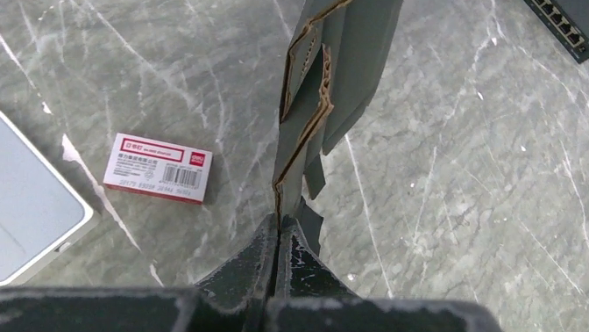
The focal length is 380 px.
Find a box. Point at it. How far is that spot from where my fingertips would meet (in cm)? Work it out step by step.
Where the fingertips would meet: at (283, 223), depth ≈ 14.9 cm
Box: at (156, 168), depth ≈ 26.7 cm
Forward = object depth - fingertip depth = 26.7 - 14.9 = 11.8 cm
Right of the fingertips ≈ -9.5 cm
Down from the fingertips ≈ -2.5 cm
Straight-line distance = √(forward² + right² + down²) = √(11.8² + (-9.5)² + (-2.5)²) = 15.4 cm
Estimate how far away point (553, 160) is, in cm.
37.9
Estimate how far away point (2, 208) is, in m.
0.231
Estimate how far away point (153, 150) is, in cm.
27.0
